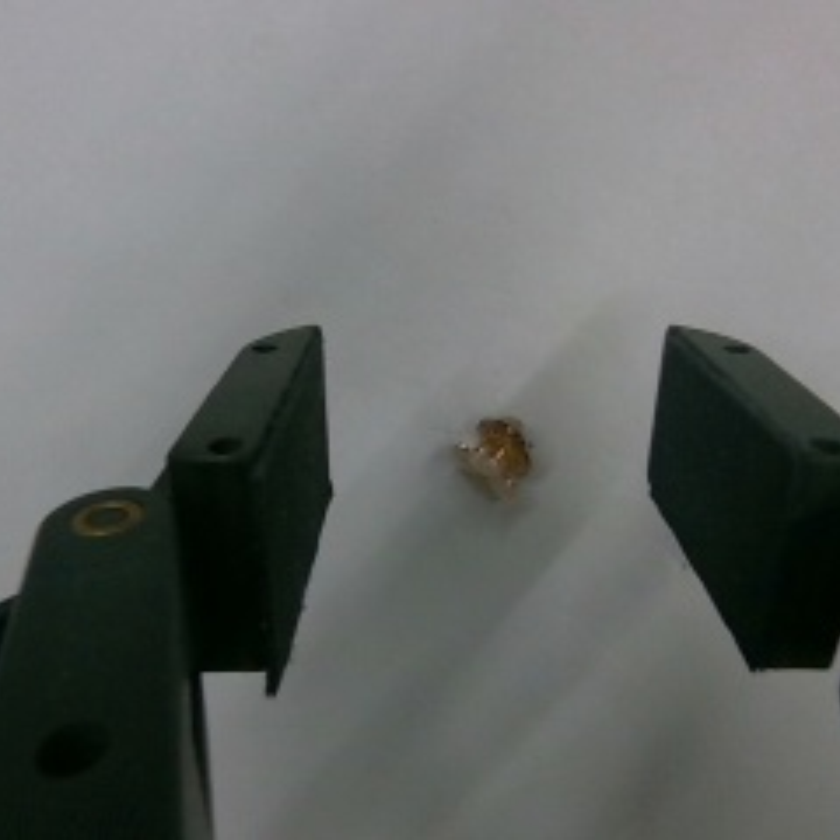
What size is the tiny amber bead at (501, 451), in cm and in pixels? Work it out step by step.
True size ≈ 1.1 cm
Opposite edges: (477, 481), (520, 430)
Size in the image = sqrt((520 - 477)^2 + (481 - 430)^2) = 67 px
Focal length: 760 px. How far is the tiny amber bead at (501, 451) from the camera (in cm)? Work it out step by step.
Distance from the camera = focal length * true size / size in the image = 760 * 1.1 / 67 = 12.5 cm
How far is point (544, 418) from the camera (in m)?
0.133
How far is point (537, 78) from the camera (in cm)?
13.5
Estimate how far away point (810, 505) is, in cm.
7.5
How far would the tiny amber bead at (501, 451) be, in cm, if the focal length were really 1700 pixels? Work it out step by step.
Distance from the camera = focal length * true size / size in the image = 1700 * 1.1 / 67 = 27.9 cm
